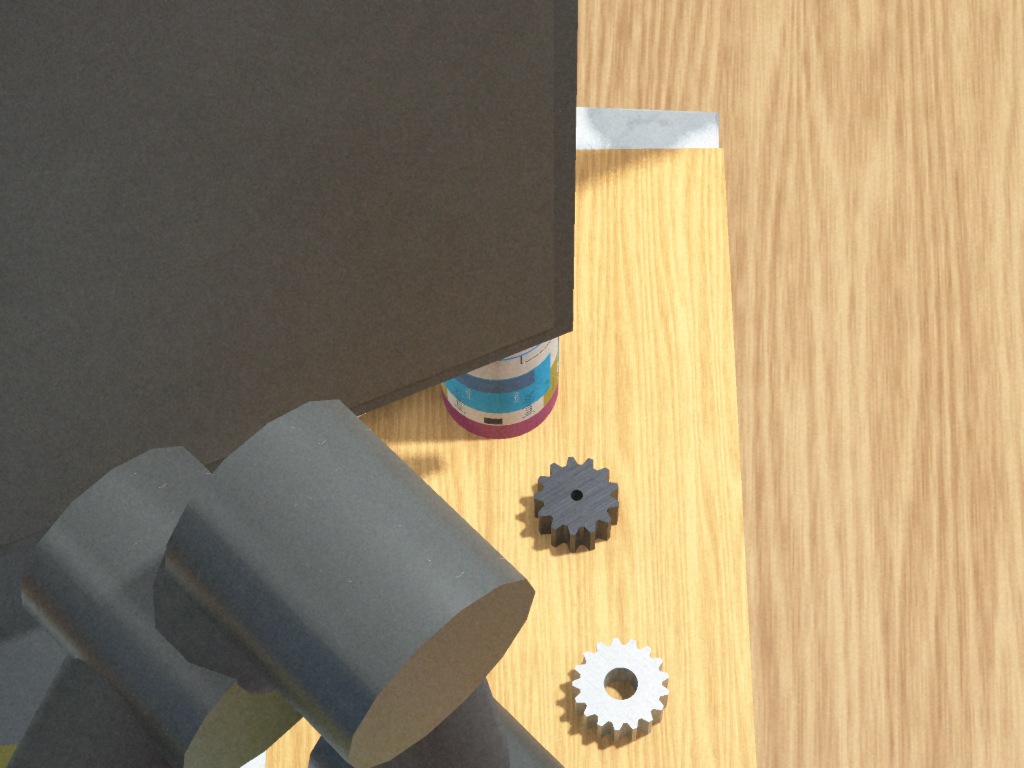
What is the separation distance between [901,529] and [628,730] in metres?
0.74

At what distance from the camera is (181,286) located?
2.620 feet

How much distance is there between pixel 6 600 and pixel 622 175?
0.36 meters

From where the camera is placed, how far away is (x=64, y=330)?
79.1cm

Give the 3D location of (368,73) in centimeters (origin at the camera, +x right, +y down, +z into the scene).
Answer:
(-4.6, -9.9, 73.6)

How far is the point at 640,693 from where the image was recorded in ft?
3.29

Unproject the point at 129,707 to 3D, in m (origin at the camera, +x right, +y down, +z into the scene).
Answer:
(-0.108, 0.092, 0.651)

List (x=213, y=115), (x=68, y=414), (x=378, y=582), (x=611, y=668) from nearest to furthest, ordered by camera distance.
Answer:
(x=378, y=582) → (x=213, y=115) → (x=68, y=414) → (x=611, y=668)

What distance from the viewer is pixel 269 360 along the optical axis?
0.87 meters

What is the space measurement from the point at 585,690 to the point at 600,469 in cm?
10.5

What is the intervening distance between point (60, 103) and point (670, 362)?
46.9 centimetres

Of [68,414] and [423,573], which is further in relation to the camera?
[68,414]

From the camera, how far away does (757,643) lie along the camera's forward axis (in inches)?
65.74

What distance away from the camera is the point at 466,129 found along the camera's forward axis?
78.9cm

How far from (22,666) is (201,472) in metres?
0.39

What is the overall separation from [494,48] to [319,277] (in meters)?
0.12

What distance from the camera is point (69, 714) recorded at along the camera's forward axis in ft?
2.16

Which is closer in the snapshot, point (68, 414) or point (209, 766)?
point (209, 766)

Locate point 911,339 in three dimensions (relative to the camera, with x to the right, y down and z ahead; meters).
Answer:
(0.309, -0.034, 1.778)

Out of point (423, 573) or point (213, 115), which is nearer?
point (423, 573)

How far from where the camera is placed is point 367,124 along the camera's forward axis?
2.496 feet

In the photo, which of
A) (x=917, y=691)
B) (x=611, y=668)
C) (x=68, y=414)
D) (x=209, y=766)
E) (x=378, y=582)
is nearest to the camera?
(x=378, y=582)

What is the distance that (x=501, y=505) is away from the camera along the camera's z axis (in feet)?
3.49
